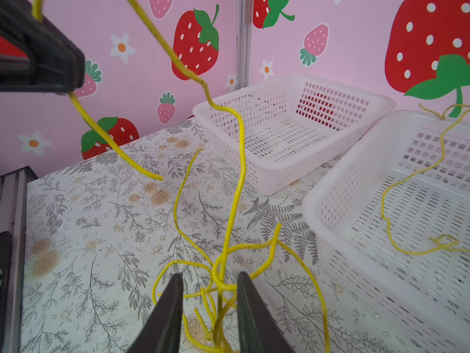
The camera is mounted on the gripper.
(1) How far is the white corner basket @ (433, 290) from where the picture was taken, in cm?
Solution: 24.1 centimeters
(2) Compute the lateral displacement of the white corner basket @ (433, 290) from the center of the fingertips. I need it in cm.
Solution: 27.6 centimeters right
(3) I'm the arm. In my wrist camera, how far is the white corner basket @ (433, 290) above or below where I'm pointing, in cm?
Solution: 14.3 centimeters down
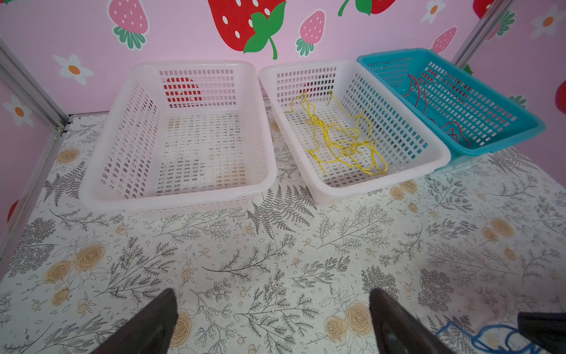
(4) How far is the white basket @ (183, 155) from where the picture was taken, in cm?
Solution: 42.8 centimeters
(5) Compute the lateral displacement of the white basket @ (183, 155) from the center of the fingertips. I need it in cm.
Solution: 19.2 centimeters left
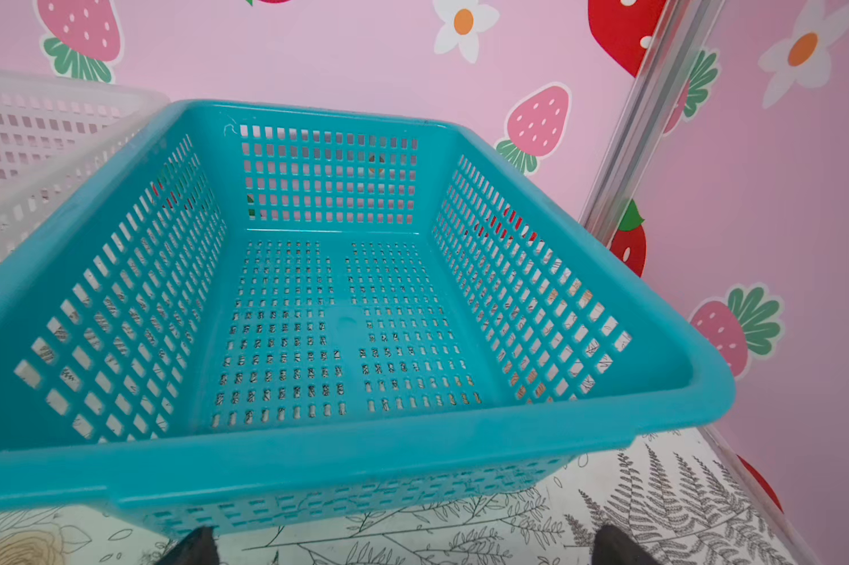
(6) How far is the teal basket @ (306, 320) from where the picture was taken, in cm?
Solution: 29.1 centimeters
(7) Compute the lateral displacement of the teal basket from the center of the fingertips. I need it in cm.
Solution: 7.1 centimeters left
